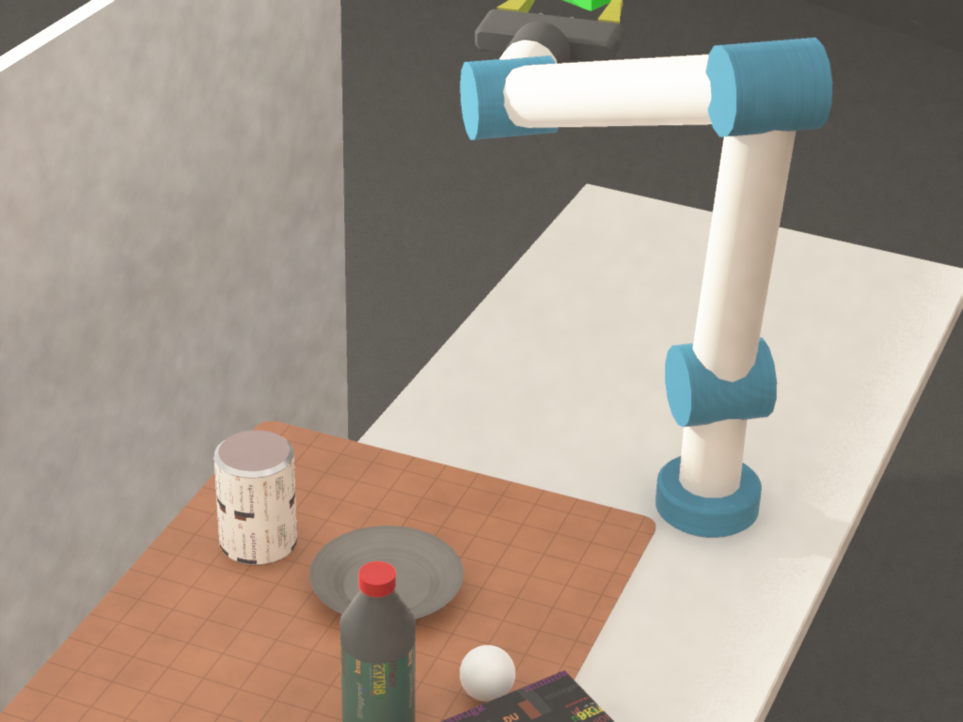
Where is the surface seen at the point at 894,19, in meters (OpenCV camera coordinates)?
(0.960, -0.794, 4.607)

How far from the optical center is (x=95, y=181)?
84.36 inches

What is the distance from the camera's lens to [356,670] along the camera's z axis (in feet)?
5.32

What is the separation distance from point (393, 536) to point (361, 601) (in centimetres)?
29.2

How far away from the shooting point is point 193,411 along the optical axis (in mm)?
2480

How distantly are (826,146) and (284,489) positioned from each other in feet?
8.21

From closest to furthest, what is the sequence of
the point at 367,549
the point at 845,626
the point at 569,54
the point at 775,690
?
the point at 775,690, the point at 367,549, the point at 569,54, the point at 845,626

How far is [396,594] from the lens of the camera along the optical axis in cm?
161.2

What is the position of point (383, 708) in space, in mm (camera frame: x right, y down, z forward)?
(-81, 287, 1637)

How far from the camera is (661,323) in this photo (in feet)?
7.43

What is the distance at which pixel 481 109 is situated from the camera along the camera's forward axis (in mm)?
1938

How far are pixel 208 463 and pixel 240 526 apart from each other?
0.72m

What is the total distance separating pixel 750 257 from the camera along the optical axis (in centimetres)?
176.0

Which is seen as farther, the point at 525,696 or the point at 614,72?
the point at 614,72

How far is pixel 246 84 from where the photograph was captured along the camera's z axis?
2403mm

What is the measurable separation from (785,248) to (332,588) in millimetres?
850

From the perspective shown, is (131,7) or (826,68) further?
(131,7)
